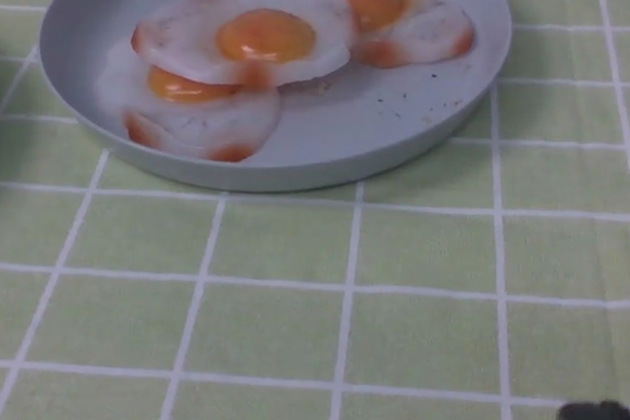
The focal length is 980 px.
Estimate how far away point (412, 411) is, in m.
0.278
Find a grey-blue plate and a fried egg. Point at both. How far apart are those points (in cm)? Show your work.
Grey-blue plate: at (357, 128), depth ≈ 36.8 cm
Fried egg: at (260, 38), depth ≈ 37.9 cm
Gap in the image plane ≈ 5.1 cm
Depth gap = 37.9 - 36.8 = 1.1 cm
Straight-line distance = sqrt(gap in the image plane^2 + depth gap^2) = sqrt(5.1^2 + 1.1^2) = 5.2 cm
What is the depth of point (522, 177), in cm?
35.0
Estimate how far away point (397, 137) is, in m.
0.364
